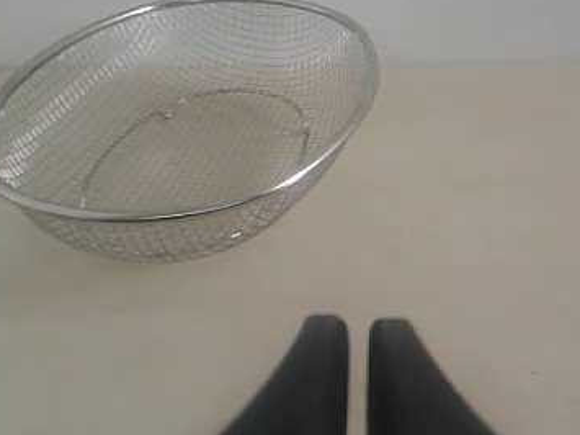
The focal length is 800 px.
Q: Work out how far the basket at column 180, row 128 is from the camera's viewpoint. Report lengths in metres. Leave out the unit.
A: 0.590
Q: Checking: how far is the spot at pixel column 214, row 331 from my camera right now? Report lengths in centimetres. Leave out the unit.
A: 40.9
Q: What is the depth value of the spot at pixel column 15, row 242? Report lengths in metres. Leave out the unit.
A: 0.478
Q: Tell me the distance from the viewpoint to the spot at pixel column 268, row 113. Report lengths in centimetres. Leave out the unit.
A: 60.7
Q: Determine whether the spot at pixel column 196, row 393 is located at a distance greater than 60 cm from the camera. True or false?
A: false
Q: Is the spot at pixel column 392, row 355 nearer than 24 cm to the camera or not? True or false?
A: true
